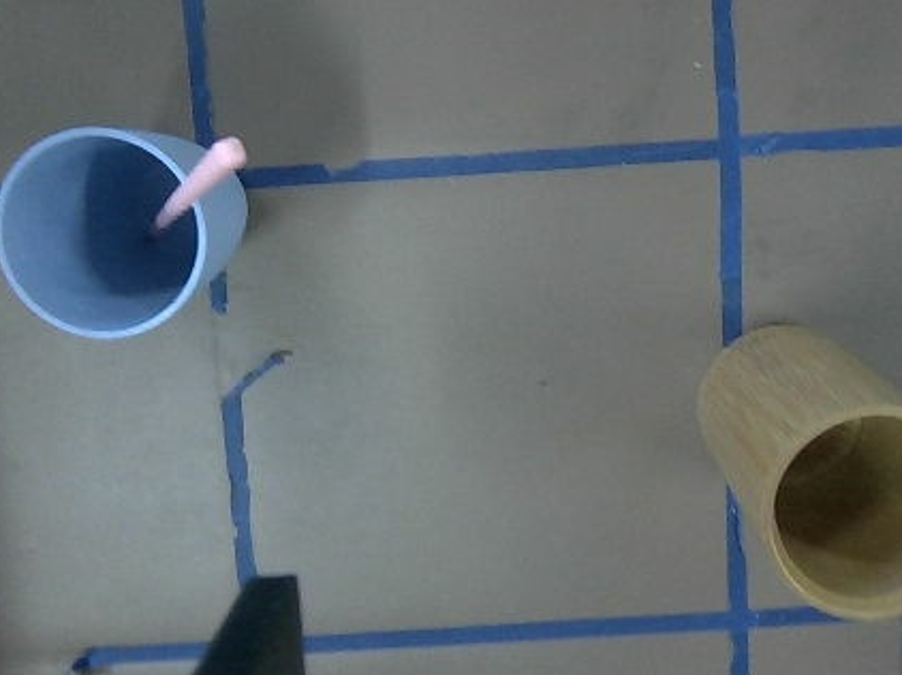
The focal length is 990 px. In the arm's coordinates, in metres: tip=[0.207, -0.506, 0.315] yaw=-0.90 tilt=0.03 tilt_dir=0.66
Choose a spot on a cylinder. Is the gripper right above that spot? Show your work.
Cylinder: at (853, 488)
Going straight down, the gripper lands at: (551, 299)
Error right in the image ≈ 0.134 m
Error up in the image ≈ -0.084 m
Image right, in the arm's axes = (cos(yaw), sin(yaw)) = (cos(-0.90), sin(-0.90)) = (0.622, -0.783)
Image up, in the arm's axes = (-sin(yaw), cos(yaw)) = (0.783, 0.622)
Move = error right × image right + error up × image up = 0.134 × (0.622, -0.783) + (-0.084) × (0.783, 0.622) = (0.018, -0.157) m
New position = tip + move = (0.207, -0.506) + (0.018, -0.157) = (0.225, -0.663) m
Length of the move = √(0.018² + (-0.157)²) = 0.158 m
Lined up (within 0.02 m)? 0.158 ≥ 0.02, so no
